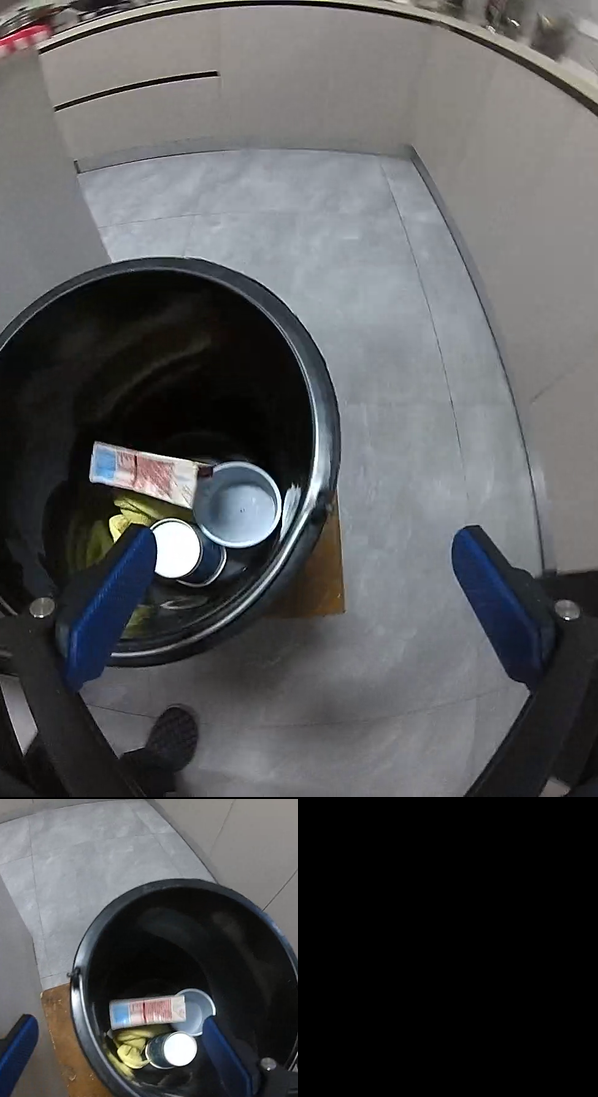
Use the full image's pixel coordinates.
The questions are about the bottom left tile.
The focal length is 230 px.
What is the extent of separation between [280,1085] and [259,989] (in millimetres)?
229

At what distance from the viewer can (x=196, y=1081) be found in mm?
233

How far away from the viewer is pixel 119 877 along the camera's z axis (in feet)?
3.637

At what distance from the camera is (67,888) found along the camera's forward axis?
3.353ft

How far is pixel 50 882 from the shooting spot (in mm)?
1022

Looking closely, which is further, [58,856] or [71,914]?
[58,856]

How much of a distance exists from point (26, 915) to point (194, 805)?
109.6 centimetres

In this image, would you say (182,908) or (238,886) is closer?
(182,908)

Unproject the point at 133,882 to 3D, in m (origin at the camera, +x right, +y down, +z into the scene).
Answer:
(-0.075, -0.337, 1.111)

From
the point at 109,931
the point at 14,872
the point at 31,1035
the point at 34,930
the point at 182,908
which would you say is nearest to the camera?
the point at 31,1035

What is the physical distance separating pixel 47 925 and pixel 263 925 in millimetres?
896

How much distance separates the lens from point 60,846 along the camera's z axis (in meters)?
1.153

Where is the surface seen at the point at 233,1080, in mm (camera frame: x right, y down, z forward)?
(35, 50, 72)

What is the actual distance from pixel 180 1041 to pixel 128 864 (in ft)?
3.463

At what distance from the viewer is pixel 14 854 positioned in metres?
1.075

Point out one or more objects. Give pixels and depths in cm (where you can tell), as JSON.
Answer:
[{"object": "yellow cloth", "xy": [128, 1047], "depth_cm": 31.1}, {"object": "black bucket", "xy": [87, 963], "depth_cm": 17.4}, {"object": "paper cup", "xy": [173, 1049], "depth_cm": 29.7}, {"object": "small wooden board", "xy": [61, 1036], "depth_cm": 35.8}, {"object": "carton", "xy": [145, 1010]}]

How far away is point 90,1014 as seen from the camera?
0.160 meters

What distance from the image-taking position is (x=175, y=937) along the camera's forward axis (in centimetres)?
30.7
